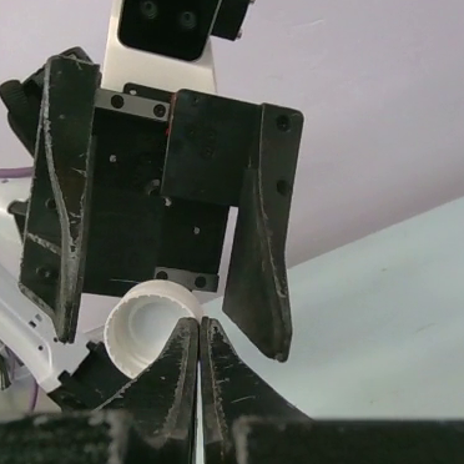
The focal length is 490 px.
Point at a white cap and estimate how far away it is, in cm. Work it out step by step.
Position in the image: (139, 327)
Edge pixels: (110, 355), (183, 287)
Span in the image = sqrt((183 - 110)^2 + (355 - 287)^2) = 100 px
Actual span ≈ 3.1 cm
Distance = focal length * actual span / span in the image = 490 * 3.1 / 100 = 15.2 cm
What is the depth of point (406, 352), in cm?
56.6
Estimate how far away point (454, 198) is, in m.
0.84
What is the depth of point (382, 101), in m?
0.75
